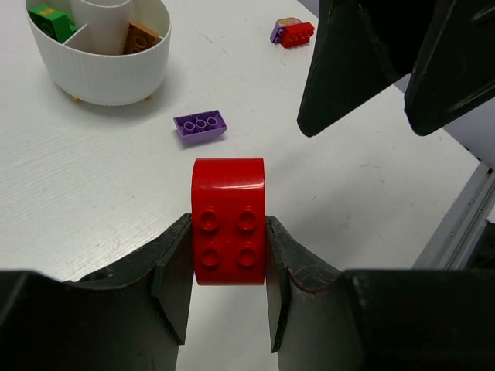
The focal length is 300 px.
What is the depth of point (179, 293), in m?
0.106
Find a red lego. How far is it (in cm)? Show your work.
Position in the image: (227, 189)
Opposite edges: (228, 158), (228, 284)
Apparent span = 284 - 158 = 126 px
True span ≈ 5.7 cm
Depth = focal length · true span / apparent span = 300 · 5.7 / 126 = 13.6 cm
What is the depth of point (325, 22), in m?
0.163
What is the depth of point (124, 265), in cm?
8.5
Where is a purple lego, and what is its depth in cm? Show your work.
Position in the image: (203, 127)
Opposite edges: (177, 131), (225, 122)
Apparent span = √((225 - 177)² + (131 - 122)²) = 49 px
True span ≈ 6.5 cm
Depth = focal length · true span / apparent span = 300 · 6.5 / 49 = 39.8 cm
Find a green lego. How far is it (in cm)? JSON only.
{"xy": [52, 21], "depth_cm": 31.1}
